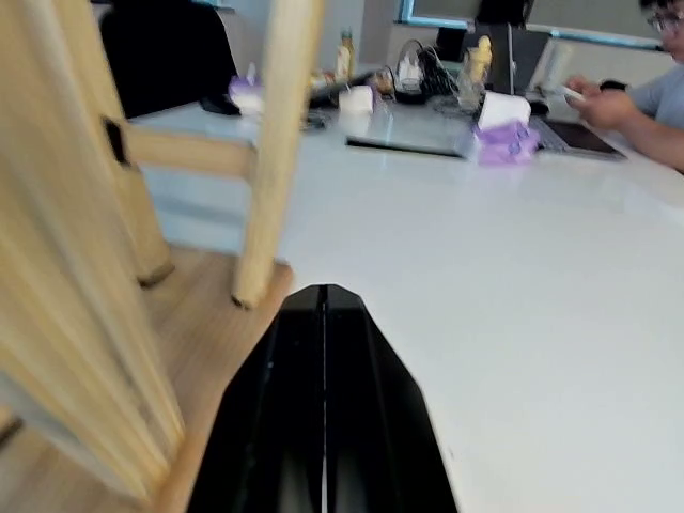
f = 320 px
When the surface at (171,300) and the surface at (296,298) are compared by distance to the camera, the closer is the surface at (296,298).
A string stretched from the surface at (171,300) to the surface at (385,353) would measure 10 inches.
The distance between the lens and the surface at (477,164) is 25 inches.
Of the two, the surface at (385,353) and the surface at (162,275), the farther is the surface at (162,275).
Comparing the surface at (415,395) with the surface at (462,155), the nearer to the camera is the surface at (415,395).
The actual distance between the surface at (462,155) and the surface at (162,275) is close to 24 inches.
